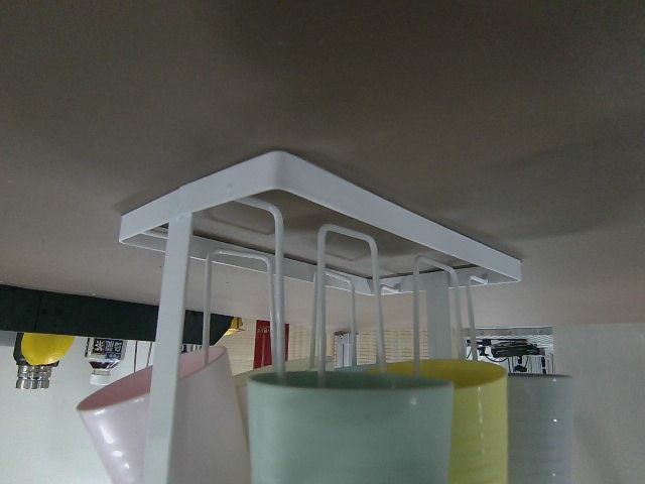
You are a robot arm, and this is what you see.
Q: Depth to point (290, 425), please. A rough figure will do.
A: Approximately 14 cm.
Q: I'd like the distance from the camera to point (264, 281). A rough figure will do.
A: It's roughly 44 cm from the lens.
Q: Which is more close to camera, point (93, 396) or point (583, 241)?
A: Point (93, 396) is nearer the lens.
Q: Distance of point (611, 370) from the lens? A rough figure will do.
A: Estimated at 113 cm.
